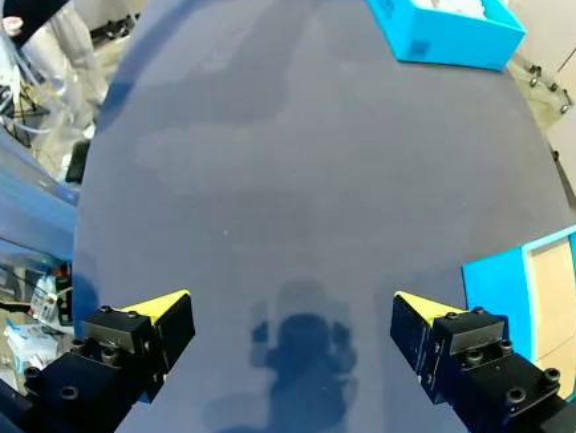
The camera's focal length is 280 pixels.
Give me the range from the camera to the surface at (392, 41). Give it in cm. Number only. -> 47.3
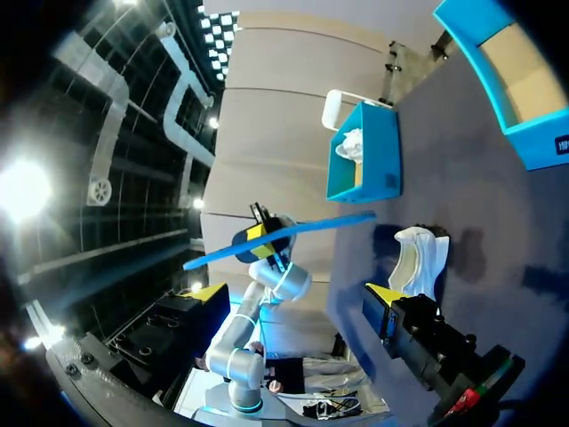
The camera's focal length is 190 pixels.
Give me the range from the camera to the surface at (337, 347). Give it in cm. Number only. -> 230.1
